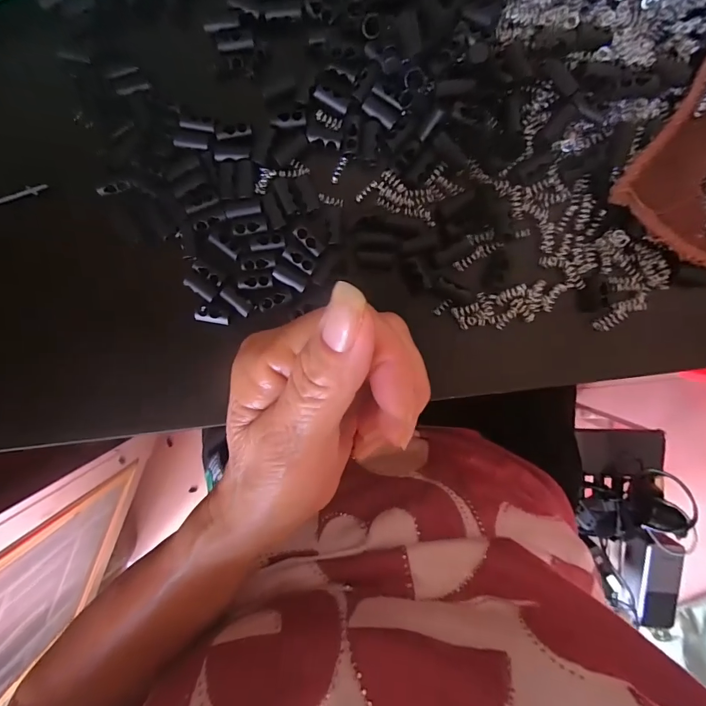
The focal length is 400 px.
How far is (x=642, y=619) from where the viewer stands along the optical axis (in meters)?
0.633

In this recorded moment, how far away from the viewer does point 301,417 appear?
0.130 m

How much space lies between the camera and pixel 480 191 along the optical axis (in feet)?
0.659

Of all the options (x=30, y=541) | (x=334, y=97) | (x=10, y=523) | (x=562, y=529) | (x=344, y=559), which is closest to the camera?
(x=334, y=97)

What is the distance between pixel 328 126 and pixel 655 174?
14.9cm

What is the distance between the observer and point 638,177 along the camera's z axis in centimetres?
18.7

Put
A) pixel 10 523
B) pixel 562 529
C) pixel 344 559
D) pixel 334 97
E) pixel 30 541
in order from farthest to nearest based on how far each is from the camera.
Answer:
pixel 30 541 > pixel 10 523 > pixel 562 529 > pixel 344 559 > pixel 334 97

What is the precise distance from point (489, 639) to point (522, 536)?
0.105 m

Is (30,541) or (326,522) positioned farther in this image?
(30,541)

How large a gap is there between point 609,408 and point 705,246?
99.5 cm

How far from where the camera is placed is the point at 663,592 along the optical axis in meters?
0.632

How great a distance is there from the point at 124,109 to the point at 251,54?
71 millimetres

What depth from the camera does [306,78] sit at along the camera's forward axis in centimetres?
19.2

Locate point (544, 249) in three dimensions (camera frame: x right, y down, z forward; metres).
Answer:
(0.094, -0.051, 0.205)

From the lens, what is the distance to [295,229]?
197 mm

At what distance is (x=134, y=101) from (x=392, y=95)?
0.130 metres

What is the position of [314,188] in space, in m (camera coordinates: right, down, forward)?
(-0.020, -0.083, 0.199)

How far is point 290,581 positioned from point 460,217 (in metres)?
0.236

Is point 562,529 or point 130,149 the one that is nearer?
point 130,149

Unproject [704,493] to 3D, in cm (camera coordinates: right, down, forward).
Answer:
(80.0, 32.0, 99.4)

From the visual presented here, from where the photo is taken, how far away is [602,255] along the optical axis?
205 mm

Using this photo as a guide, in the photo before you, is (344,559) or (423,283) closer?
(423,283)

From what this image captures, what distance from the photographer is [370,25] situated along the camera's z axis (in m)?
0.183
